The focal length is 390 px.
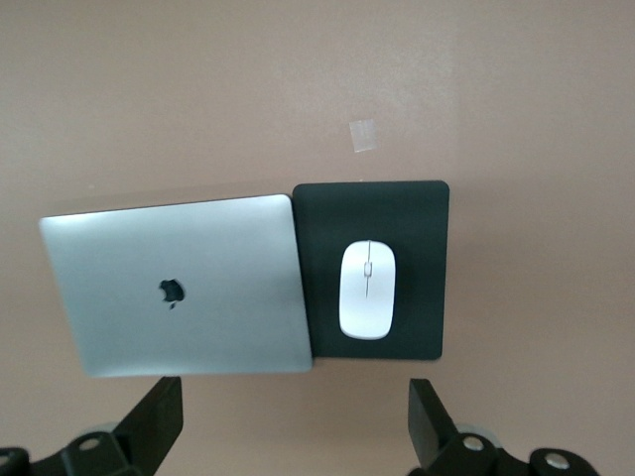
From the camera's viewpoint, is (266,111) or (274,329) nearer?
(266,111)

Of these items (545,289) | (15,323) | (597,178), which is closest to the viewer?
(597,178)

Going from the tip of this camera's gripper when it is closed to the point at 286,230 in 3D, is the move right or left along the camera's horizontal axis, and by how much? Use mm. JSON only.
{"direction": "left", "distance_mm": 26}

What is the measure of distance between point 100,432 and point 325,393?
1.280ft

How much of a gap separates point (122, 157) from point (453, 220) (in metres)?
0.365

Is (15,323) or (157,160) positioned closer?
(157,160)

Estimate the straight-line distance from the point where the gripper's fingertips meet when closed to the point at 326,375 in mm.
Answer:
315

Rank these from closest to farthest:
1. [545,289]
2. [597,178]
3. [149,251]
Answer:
[597,178]
[545,289]
[149,251]

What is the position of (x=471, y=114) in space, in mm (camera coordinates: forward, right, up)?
(370, 146, 124)

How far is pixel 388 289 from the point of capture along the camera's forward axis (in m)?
0.406

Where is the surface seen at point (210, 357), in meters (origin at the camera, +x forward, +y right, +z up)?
(0.462, -0.132, -0.139)

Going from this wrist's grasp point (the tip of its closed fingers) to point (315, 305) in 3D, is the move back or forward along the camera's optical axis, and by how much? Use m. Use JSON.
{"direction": "forward", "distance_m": 0.275}

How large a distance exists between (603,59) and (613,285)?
0.222m

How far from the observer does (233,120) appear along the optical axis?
1.305ft

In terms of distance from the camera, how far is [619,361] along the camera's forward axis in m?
0.416

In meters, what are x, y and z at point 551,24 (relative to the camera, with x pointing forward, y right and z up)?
(0.342, 0.207, 0.196)

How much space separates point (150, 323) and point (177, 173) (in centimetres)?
18.4

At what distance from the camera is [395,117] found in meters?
0.379

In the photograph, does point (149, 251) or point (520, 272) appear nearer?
point (520, 272)

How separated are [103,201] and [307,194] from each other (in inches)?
9.33

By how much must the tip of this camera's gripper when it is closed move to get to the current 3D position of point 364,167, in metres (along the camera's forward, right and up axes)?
(0.230, 0.055, 0.139)

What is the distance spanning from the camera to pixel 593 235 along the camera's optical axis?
0.385m

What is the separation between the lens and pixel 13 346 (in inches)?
20.04

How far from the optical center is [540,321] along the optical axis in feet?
1.362

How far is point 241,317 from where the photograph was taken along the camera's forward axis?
44.2cm

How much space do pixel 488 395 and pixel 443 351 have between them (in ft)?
0.255

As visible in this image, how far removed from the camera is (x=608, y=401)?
42.9 cm
